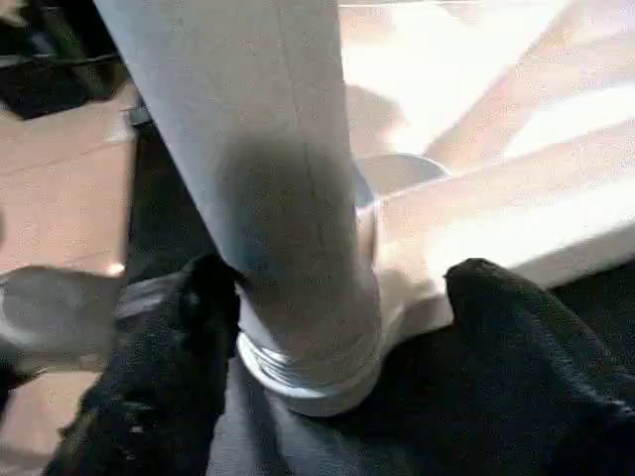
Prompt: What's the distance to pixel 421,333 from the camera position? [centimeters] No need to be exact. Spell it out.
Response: seventeen centimetres

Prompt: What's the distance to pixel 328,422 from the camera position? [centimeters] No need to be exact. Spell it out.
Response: fifteen centimetres

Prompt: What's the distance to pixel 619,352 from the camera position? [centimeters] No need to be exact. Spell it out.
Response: sixteen centimetres

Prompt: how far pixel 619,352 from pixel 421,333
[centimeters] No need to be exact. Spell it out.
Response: eight centimetres

